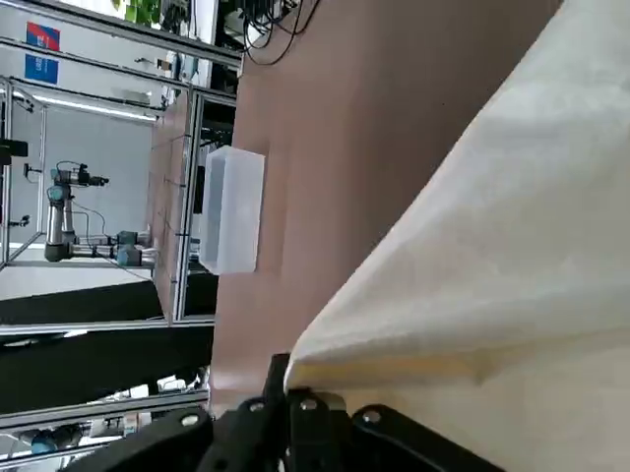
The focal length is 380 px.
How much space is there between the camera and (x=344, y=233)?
602 mm

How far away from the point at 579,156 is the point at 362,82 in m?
0.448

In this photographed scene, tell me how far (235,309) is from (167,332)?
3.689 ft

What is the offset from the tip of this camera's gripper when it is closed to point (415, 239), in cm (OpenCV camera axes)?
(5.0, -5.4, 0.2)

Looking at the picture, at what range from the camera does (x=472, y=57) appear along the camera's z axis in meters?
0.399

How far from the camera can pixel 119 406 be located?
137.3cm

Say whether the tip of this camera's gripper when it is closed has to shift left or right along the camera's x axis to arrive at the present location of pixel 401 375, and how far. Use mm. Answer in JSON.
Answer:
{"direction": "right", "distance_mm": 41}

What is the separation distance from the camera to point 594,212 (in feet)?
0.585

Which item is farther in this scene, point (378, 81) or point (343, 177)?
point (343, 177)

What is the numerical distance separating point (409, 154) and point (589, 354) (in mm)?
314

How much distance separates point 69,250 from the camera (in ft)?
7.573

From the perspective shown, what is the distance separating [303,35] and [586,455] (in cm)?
80.6

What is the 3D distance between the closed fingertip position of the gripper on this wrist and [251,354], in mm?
847

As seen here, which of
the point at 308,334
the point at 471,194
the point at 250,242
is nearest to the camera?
the point at 308,334

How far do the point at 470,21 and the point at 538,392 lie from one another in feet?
1.218

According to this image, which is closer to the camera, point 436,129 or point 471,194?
point 471,194

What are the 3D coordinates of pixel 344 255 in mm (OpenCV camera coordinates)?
(43, 27, 598)

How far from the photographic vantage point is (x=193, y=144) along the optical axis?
1.788m

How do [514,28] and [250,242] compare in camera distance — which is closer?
[514,28]

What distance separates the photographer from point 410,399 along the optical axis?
153mm

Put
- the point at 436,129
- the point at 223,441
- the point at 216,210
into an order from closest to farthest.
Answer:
the point at 223,441
the point at 436,129
the point at 216,210

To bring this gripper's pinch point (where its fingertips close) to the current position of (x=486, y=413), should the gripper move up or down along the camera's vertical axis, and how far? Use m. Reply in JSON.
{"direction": "down", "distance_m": 0.037}

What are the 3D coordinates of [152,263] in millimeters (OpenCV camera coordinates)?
(-1054, 163, 2438)

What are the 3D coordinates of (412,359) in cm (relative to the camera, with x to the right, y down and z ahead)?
(3.7, 4.6, 14.4)

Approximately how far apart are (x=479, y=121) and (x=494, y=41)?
9.64 inches

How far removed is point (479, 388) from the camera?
179mm

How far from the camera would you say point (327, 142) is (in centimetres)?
66.9
